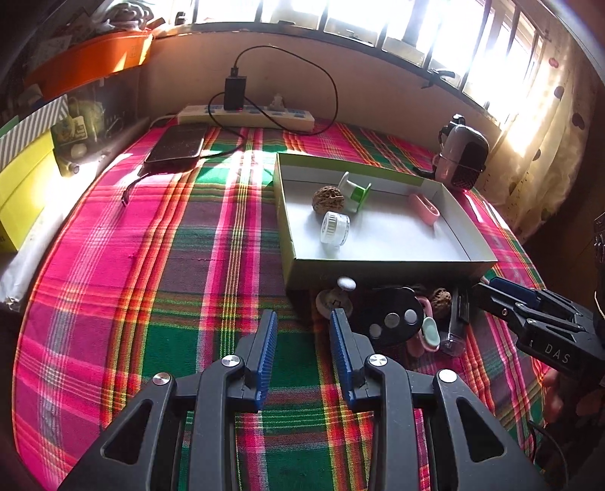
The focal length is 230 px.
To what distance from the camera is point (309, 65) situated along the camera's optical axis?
0.379 m

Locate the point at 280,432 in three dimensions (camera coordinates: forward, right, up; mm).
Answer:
(104, -13, -99)

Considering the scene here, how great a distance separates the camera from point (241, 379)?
73 millimetres

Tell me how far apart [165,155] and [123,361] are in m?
0.243

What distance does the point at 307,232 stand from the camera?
208 millimetres

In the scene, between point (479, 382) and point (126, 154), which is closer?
point (479, 382)

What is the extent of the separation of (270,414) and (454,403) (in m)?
0.100

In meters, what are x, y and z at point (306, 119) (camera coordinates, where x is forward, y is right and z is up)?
(0.375, 0.008, 0.252)

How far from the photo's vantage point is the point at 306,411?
115mm

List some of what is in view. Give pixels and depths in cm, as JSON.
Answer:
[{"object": "plaid cloth", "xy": [159, 264], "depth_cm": 15.7}, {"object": "knobbed disc", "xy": [335, 300], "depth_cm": 14.8}, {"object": "tray", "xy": [378, 261], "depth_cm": 15.4}]

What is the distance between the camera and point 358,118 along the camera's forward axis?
1.610 feet

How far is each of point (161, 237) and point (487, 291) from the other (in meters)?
0.269

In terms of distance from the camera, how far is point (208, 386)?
0.205ft

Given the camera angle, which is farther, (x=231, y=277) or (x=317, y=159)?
(x=317, y=159)

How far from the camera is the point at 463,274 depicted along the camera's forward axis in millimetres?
198

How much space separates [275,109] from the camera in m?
0.381

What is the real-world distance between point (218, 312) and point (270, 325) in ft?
0.190

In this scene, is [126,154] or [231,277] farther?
[126,154]
